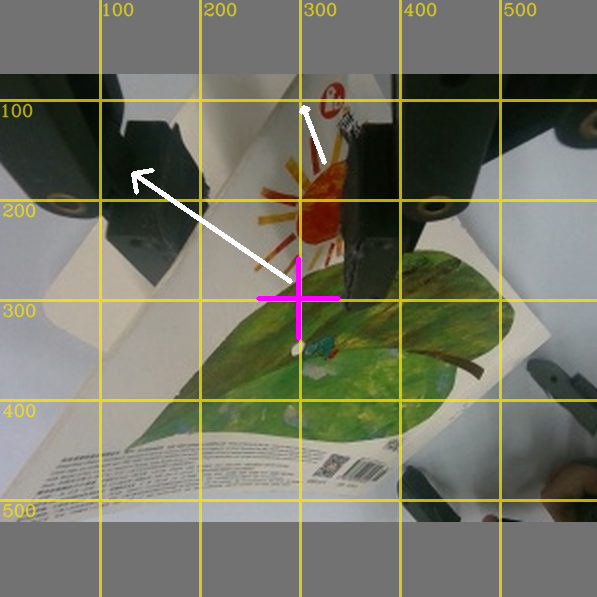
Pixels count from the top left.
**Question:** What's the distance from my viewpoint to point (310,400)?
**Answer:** 7.4 inches.

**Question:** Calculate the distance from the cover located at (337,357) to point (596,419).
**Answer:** 4.6 inches.

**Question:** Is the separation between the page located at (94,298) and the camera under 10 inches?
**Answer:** Yes.

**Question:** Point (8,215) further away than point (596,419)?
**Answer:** No.

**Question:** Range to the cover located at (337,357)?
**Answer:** 7.1 inches.

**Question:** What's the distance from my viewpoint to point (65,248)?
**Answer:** 6.3 inches.

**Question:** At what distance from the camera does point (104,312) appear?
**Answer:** 6.9 inches.

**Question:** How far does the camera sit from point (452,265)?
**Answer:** 6.8 inches.

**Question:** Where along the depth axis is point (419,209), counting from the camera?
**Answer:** 2.8 inches.

